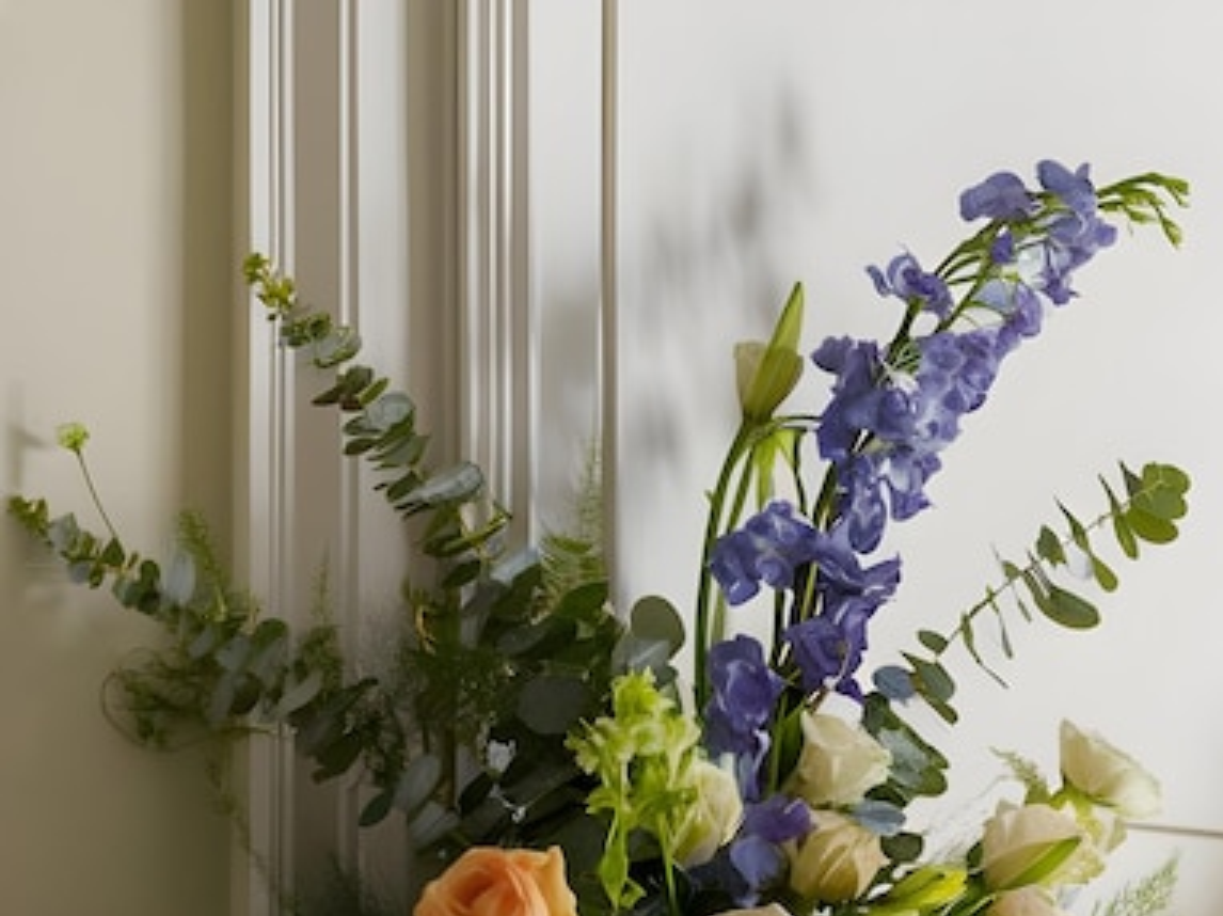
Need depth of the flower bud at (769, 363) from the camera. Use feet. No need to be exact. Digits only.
6

